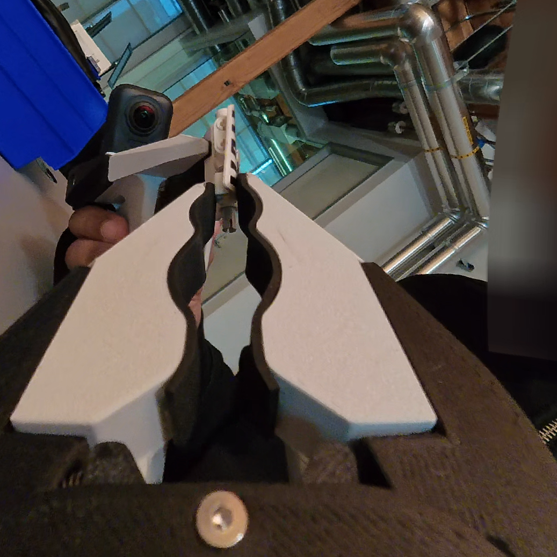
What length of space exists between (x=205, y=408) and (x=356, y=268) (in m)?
0.290

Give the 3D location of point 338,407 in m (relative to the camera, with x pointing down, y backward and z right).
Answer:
(0.019, -0.071, 0.009)

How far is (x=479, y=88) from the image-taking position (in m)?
2.639

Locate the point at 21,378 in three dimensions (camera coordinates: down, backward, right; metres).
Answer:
(0.016, -0.069, -0.042)

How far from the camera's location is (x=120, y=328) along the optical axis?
0.257ft

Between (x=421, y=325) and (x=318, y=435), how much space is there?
0.029 meters

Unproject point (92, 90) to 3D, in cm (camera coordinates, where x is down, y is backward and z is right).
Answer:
(-16.4, -34.3, -16.2)

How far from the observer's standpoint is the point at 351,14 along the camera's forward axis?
10.665 ft

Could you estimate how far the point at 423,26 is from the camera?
7.730ft

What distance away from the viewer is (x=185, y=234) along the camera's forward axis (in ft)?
0.335

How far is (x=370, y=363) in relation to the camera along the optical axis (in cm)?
7.8

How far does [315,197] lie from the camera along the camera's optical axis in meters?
3.803

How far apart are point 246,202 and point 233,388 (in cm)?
29.1

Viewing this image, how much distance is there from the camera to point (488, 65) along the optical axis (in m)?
3.114

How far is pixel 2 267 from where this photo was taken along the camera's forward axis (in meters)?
0.225
